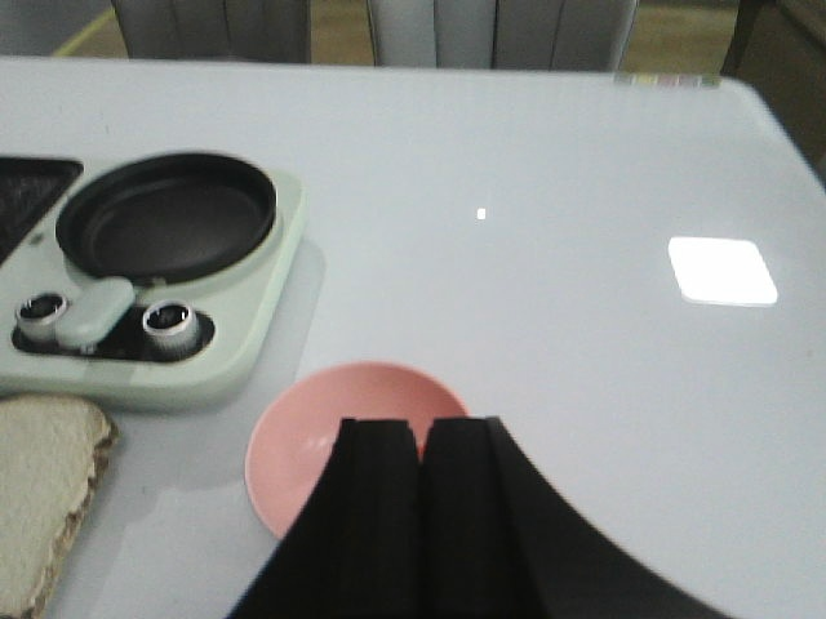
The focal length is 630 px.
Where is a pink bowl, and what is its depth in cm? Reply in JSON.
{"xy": [293, 435], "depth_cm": 40.2}
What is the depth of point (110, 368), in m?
0.410
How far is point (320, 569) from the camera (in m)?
0.075
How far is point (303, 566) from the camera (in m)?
0.076
